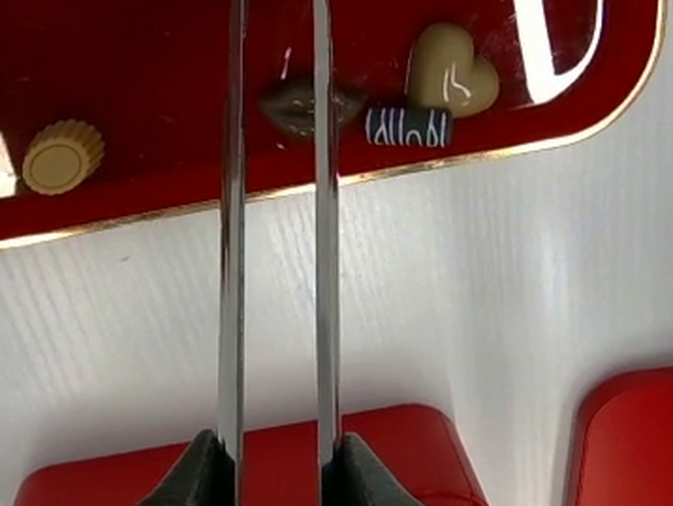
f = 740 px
Across the image, toward the tan fluted cup, which way does the tan heart need to go? Left or right? left
Measured from the camera's view, what's the offset of the box at (412, 450) from the tan heart at (450, 68) in left/right, up/down and forward/back? I need it in centimetres. Count right and up and forward as positive. [-0.3, -11.9, 5.0]
Is the tan heart narrow enough to fit between the fingers when they open to 6 cm? Yes
Is the tan fluted cup narrower than a width of 0.82 cm? No
